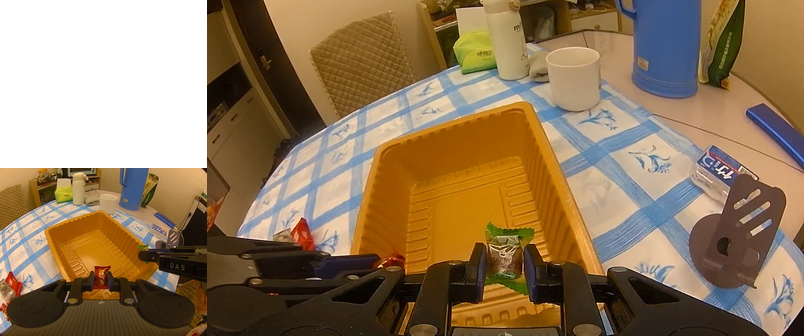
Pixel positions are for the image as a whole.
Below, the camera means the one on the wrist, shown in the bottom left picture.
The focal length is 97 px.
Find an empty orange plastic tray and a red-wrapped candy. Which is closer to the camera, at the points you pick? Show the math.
Empty orange plastic tray: at (54, 235), depth: about 27.1 cm
Red-wrapped candy: at (101, 278), depth: about 13.9 cm
Depths: 13.9 < 27.1
Closer to the camera: red-wrapped candy
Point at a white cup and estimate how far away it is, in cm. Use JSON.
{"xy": [108, 203], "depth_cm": 39.3}
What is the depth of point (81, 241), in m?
0.32
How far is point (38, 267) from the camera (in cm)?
24.1
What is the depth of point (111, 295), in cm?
21.7
